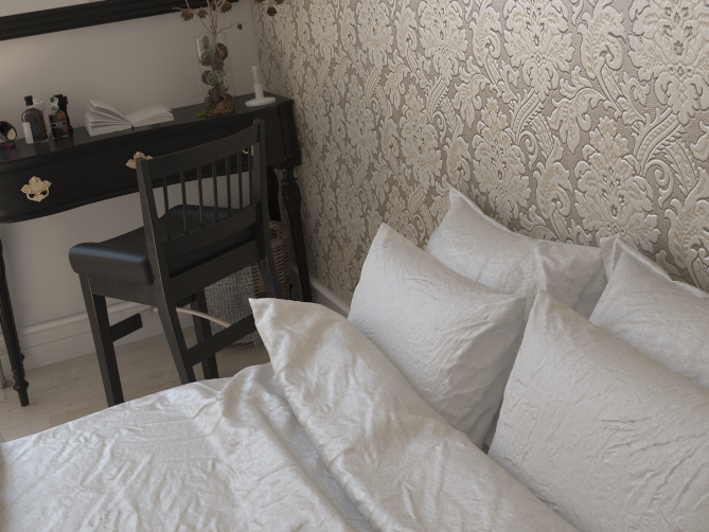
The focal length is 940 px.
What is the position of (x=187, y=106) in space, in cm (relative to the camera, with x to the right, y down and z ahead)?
(-61, -57, 332)

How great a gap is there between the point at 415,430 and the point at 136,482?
0.48 m

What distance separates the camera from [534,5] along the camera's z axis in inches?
66.0

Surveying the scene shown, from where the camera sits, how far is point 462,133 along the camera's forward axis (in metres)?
2.07

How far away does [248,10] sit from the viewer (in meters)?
3.33

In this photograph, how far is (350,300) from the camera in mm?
3090

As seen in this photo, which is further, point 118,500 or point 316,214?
point 316,214

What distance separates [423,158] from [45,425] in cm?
150

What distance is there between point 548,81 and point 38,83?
204 centimetres

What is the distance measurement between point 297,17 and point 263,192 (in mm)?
620

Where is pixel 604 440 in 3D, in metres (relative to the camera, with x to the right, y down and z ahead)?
(0.31, 0.21, 1.22)

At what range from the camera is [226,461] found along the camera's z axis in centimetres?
161

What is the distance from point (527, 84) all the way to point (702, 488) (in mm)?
902

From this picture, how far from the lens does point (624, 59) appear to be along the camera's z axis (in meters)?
1.49

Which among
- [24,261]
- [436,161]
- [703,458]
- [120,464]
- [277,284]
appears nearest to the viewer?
[703,458]

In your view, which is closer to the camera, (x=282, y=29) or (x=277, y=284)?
(x=277, y=284)

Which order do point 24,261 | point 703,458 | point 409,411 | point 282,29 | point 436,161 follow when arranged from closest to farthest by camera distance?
point 703,458 < point 409,411 < point 436,161 < point 282,29 < point 24,261

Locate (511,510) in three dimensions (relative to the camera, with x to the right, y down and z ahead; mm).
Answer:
(196, 304, 1240)

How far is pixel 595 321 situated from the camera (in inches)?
58.4

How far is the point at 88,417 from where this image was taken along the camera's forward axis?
1.83 metres

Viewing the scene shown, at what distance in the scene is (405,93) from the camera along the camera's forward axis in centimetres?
229

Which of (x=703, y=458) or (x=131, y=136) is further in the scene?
(x=131, y=136)

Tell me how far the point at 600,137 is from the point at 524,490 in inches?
24.9
